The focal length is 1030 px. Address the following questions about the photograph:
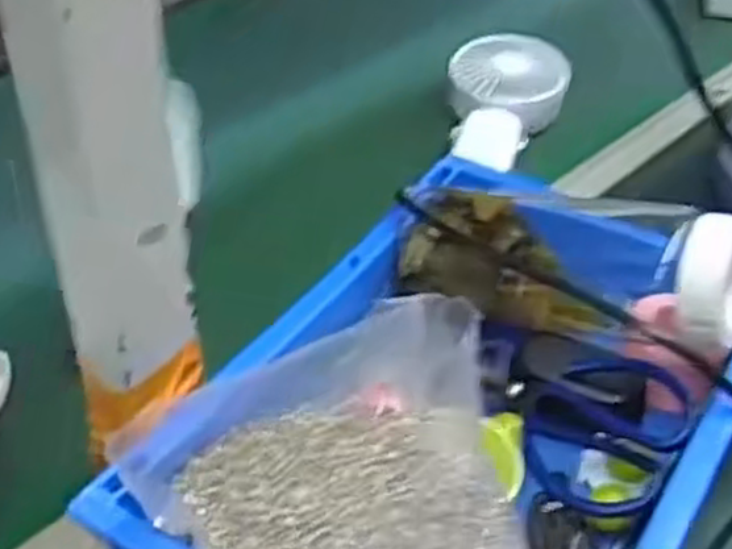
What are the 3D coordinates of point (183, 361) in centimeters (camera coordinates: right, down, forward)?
(-7.9, 3.8, 45.5)

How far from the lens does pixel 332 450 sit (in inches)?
15.49

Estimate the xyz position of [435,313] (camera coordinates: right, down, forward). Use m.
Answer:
(0.026, 0.015, 0.378)

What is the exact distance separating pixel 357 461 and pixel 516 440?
106 mm

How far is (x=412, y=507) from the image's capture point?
0.38m

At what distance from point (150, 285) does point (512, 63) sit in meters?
0.43

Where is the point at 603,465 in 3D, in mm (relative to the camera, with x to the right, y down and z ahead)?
(112, 90, 471)

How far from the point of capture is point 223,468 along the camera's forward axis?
40.1 cm

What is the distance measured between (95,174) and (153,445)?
4.56 inches

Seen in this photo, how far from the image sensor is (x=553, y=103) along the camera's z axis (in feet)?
2.52

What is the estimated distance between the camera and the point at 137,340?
43.4 centimetres

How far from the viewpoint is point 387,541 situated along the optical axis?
1.204 feet

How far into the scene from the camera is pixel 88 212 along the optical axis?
39.3 cm

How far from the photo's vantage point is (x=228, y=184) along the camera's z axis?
741 millimetres

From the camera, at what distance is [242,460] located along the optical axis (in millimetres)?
401
